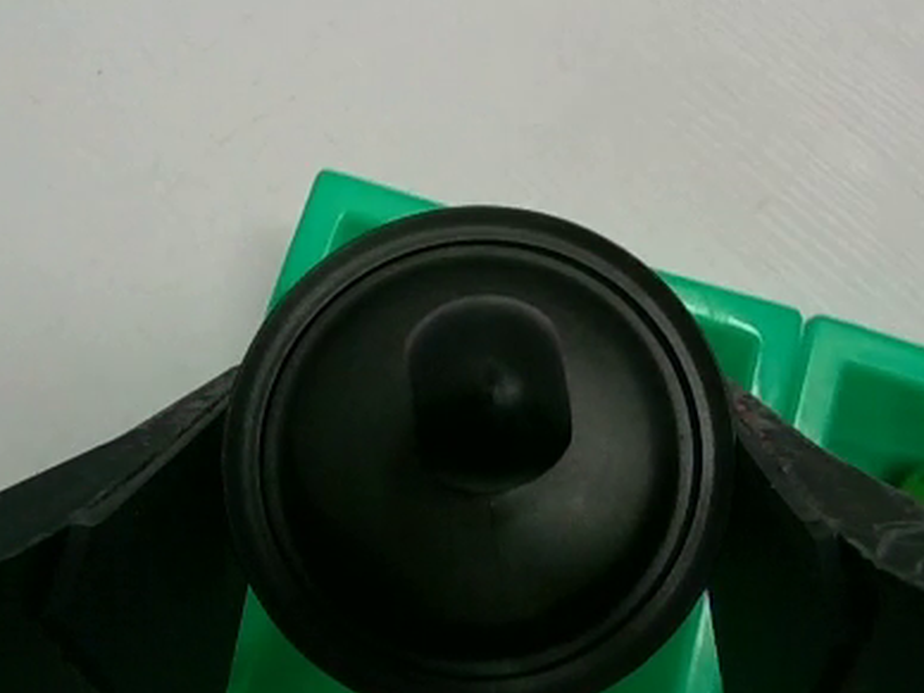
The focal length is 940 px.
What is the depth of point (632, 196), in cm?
30.7
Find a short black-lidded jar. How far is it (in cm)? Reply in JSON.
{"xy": [479, 456], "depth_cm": 8.6}
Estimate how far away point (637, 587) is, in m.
0.107
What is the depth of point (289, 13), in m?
0.315
